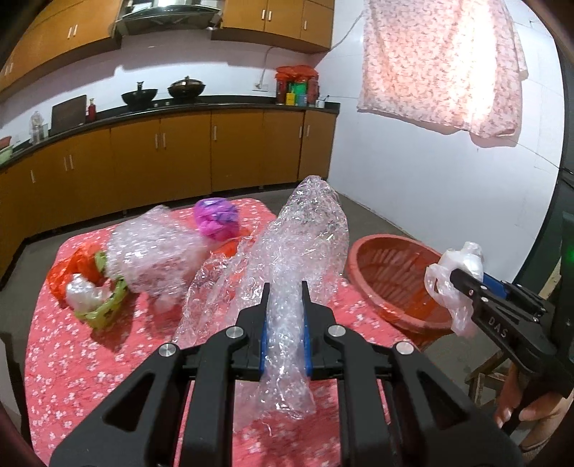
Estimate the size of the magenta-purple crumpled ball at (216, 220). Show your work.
Physical size: about 6.0 cm
Endpoints: (214, 197), (219, 241)
Size in the image = sqrt((219 - 214)^2 + (241 - 197)^2) = 44 px
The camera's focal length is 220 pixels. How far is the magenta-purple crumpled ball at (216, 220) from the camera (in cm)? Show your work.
Depth = focal length * physical size / size in the image = 220 * 6.0 / 44 = 30.0 cm
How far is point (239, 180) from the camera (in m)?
1.750
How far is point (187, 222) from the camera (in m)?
0.446
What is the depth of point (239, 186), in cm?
178.3
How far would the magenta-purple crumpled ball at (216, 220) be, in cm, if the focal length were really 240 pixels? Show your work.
Depth = focal length * physical size / size in the image = 240 * 6.0 / 44 = 32.7 cm
